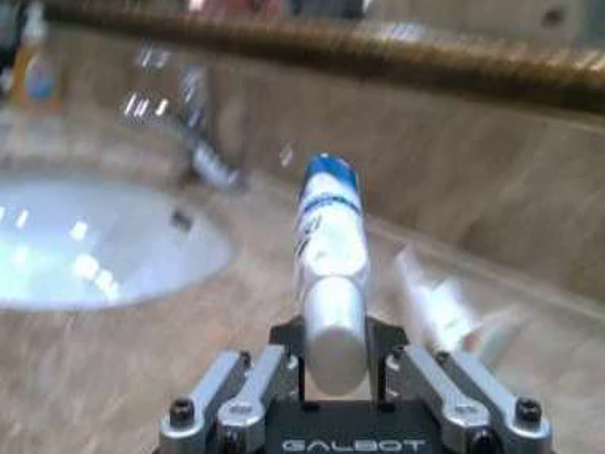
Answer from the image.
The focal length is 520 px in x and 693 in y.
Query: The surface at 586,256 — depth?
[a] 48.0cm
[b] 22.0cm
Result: [a]
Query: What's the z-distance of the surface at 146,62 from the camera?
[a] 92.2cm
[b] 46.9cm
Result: [a]
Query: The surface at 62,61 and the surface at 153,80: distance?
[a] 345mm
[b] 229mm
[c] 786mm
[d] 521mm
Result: [a]
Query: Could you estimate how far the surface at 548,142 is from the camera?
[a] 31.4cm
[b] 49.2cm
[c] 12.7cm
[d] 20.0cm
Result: [b]
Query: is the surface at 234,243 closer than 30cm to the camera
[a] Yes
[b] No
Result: [b]
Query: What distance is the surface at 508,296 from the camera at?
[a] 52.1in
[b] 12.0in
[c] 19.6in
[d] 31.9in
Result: [c]
